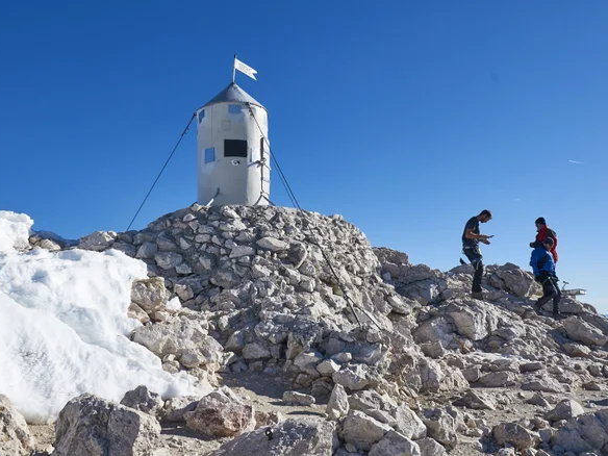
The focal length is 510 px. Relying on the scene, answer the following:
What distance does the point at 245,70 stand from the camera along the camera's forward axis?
14.3m

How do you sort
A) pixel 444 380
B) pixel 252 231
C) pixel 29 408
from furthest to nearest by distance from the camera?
pixel 252 231 → pixel 444 380 → pixel 29 408

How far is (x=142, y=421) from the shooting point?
3.74 m

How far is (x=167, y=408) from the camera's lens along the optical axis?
204 inches

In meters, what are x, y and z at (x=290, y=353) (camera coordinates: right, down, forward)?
(-0.20, 1.89, 7.62)

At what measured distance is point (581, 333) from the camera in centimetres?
1259

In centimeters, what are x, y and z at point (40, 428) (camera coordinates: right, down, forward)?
(-249, 189, 474)

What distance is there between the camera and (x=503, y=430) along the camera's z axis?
17.8ft

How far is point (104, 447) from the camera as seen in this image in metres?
3.61

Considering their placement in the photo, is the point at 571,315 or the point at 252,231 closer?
the point at 252,231

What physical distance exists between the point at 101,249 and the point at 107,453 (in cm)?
806

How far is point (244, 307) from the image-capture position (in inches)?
363

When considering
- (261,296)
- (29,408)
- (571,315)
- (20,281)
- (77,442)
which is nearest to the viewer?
(77,442)

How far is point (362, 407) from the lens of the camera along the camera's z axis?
5564 mm

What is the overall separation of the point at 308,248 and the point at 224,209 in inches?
84.6

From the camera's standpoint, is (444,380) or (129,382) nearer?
(129,382)

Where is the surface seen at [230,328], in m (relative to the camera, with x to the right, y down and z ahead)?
(-1.23, 1.68, 8.45)

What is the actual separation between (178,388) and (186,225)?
19.9 feet

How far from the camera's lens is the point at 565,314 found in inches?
558

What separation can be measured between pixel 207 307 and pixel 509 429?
5.56 metres

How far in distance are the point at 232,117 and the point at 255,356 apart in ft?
24.0

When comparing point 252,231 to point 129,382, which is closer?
point 129,382

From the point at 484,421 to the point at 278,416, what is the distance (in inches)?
104
